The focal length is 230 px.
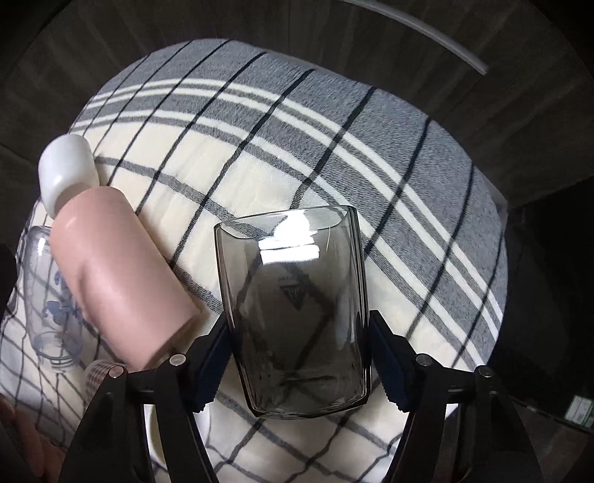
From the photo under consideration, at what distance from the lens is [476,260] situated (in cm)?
15.3

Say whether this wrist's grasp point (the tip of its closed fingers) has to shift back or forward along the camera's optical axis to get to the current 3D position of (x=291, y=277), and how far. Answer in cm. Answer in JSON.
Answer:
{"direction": "back", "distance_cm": 3.2}

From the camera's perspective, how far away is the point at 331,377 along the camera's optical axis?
0.303 ft

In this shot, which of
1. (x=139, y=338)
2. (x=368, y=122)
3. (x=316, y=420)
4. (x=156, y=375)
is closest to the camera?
(x=156, y=375)

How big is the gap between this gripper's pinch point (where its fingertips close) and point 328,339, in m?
0.036

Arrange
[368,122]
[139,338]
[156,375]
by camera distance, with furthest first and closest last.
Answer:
[368,122]
[139,338]
[156,375]

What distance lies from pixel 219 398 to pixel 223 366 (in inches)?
3.27

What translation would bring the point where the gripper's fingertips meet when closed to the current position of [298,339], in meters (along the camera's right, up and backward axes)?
(-0.002, 0.000, 0.034)

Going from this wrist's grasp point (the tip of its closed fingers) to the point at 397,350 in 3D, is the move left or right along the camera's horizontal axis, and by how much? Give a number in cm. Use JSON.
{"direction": "right", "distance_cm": 3.7}

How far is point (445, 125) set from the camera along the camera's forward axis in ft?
1.791

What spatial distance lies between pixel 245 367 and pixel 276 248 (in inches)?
2.21

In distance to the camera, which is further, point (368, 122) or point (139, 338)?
point (368, 122)

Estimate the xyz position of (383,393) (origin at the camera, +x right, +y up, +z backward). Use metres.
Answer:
(0.063, -0.104, -0.143)

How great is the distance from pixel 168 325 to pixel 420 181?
0.651 feet

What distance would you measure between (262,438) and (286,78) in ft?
1.026

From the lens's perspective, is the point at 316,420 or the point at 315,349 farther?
the point at 316,420

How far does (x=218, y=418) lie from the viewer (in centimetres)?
13.7

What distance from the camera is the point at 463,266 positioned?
0.501 feet

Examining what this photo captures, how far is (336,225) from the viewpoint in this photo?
3.97 inches

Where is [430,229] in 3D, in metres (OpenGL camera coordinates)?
(0.099, 0.020, -0.155)

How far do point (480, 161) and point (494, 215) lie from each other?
0.654m

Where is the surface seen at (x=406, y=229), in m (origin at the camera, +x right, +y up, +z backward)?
(0.078, 0.019, -0.155)

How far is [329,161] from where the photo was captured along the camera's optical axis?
0.521ft

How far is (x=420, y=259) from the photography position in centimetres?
15.3

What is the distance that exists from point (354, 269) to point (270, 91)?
0.572 feet

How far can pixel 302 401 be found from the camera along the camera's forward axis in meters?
0.090

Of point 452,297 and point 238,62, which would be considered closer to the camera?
point 452,297
